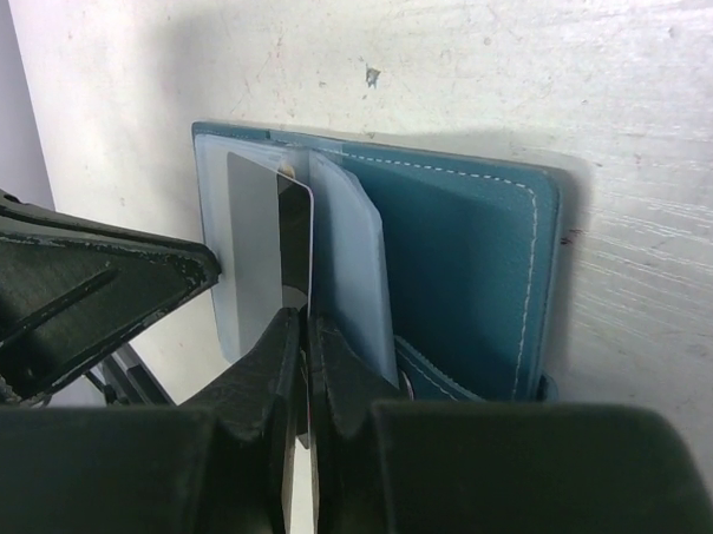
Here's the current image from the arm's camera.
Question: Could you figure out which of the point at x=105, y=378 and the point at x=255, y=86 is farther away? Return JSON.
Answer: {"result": "point at x=105, y=378"}

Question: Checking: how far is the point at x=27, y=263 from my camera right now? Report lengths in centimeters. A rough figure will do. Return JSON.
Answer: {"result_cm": 17}

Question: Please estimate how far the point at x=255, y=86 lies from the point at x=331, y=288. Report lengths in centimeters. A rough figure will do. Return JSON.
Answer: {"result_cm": 8}

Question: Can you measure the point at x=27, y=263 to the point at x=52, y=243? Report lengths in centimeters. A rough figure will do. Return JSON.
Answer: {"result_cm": 1}

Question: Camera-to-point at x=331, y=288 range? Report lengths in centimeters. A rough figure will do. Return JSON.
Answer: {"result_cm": 14}

